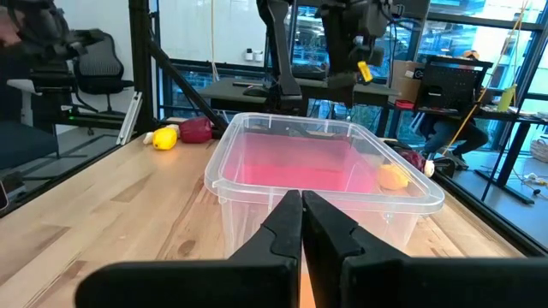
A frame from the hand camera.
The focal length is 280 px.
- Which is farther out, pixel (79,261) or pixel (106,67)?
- Pixel (106,67).
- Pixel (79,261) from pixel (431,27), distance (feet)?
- Roughly 13.8 feet.
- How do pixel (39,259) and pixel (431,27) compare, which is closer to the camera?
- Pixel (39,259).
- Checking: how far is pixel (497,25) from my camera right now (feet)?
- Roughly 11.3 feet.
